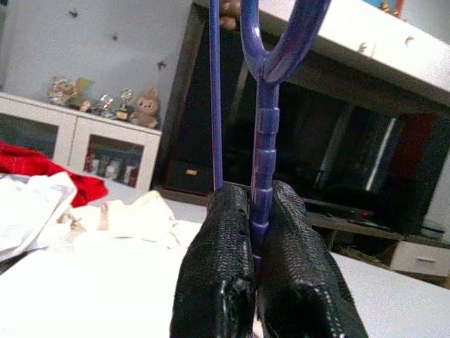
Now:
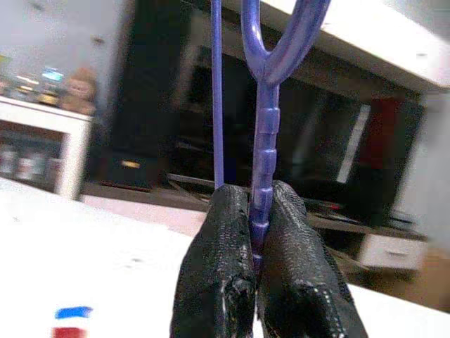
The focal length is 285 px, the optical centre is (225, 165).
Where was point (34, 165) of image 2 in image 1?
[115, 172]
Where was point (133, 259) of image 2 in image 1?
hidden
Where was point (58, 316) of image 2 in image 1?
hidden
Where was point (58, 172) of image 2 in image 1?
[133, 177]
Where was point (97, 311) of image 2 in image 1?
hidden
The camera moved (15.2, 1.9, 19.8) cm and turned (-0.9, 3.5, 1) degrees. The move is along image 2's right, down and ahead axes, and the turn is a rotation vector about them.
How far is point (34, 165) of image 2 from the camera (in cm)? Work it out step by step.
Match in image 1: (115, 172)
Lens distortion: small
Without the rotation = (115, 172) rotated by (0.9, -3.5, -1) degrees = (95, 170)
Shift in x = 95 - 34 = 61 px
Pixels from centre = 95 - 225 = -130 px
Depth = (focal length · move right - pixels from centre · move ahead) / shift = (285 · 15.2 - (-130) · 19.8) / 61 = (4332 - (-2574)) / 61 = 6906 / 61 = 113.2 cm
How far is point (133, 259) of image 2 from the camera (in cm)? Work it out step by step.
Match in image 1: hidden, so can't triangulate
Depth ≈ 40.2 cm
